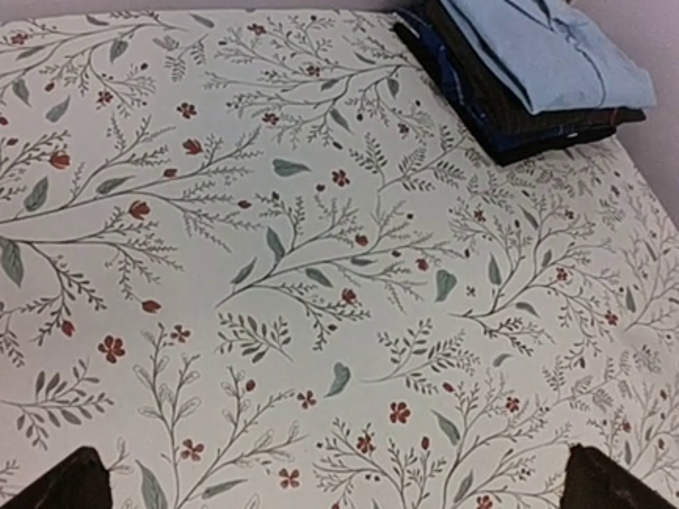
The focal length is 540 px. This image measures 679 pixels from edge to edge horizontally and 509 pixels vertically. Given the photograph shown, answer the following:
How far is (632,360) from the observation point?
48.6 cm

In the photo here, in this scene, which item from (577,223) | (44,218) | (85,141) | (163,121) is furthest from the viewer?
(577,223)

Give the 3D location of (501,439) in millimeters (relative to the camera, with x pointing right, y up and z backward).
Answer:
(124, -144, -385)

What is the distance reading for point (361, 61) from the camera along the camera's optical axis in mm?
545

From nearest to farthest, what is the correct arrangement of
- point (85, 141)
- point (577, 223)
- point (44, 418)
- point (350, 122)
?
point (44, 418), point (85, 141), point (350, 122), point (577, 223)

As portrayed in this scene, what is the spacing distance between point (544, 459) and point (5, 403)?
38.8cm

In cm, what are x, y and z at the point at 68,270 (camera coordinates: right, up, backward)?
(-17.8, -1.3, -32.0)

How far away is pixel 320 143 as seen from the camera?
0.463 metres

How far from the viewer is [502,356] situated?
424 mm

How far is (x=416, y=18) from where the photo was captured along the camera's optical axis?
56.9cm

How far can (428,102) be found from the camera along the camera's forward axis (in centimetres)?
55.6

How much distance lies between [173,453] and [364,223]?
23.5cm

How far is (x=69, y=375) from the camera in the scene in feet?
0.953

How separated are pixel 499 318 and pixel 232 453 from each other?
25.1cm

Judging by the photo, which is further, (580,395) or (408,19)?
(408,19)

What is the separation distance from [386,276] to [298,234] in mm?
77

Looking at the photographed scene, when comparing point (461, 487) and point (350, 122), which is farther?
point (350, 122)

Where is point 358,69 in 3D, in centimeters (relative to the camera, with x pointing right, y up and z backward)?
(2.0, 19.3, -53.6)

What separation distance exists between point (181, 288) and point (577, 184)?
0.475 metres

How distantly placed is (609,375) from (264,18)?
504 mm

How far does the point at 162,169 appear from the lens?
1.266ft

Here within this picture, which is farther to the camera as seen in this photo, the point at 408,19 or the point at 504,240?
the point at 408,19

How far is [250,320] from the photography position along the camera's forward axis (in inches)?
14.06
